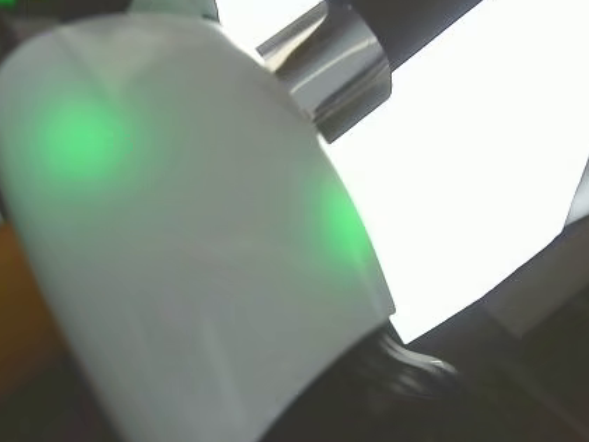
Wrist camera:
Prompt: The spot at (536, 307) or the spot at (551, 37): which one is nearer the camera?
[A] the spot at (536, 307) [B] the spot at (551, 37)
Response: B

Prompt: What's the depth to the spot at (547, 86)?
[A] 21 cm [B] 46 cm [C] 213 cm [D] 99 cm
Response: B

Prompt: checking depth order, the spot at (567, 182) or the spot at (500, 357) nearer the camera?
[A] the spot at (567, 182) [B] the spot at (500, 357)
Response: A

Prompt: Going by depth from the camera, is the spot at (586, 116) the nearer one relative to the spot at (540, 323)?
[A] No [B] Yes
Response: B

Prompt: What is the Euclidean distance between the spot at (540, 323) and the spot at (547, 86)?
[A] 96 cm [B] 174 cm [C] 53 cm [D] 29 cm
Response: B

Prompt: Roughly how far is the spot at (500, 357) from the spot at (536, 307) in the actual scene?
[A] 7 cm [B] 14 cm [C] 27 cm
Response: C

